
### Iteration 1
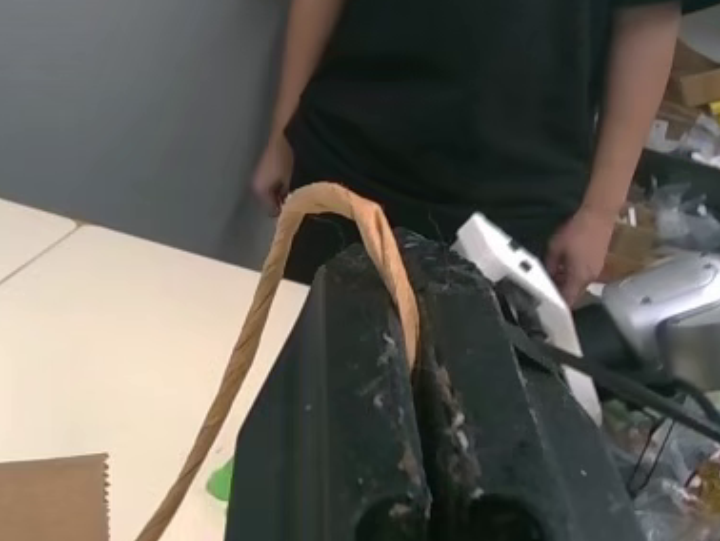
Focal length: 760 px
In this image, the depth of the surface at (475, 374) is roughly 6.6 cm.
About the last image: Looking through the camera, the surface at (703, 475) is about 151.3 cm away.
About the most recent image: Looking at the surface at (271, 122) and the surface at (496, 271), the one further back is the surface at (271, 122).

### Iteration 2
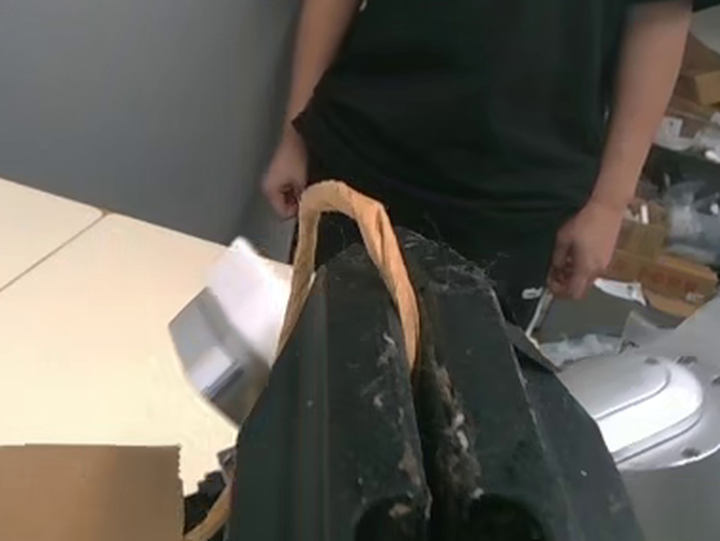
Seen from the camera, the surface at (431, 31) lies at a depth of 87.6 cm.
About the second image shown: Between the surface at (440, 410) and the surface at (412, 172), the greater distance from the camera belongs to the surface at (412, 172).
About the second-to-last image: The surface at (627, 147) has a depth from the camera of 94.5 cm.
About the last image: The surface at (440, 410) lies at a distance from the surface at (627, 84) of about 96.3 cm.
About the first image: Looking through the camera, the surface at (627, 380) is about 34.2 cm away.
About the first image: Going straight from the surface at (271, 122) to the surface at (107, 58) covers 20.9 cm.
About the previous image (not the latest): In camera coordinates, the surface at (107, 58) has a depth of 85.2 cm.
